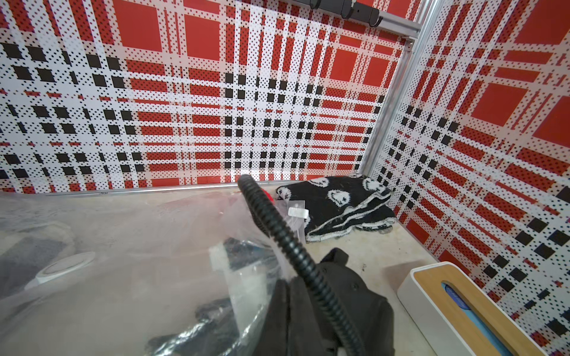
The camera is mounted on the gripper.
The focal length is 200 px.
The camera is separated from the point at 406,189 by 643 mm.
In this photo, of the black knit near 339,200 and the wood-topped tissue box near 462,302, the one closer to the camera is the wood-topped tissue box.
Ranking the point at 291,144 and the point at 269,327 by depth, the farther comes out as the point at 291,144.
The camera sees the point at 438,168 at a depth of 551 mm.
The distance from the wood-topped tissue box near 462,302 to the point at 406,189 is 349 mm.
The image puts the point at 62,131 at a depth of 436 mm.
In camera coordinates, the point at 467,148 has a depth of 488 mm.
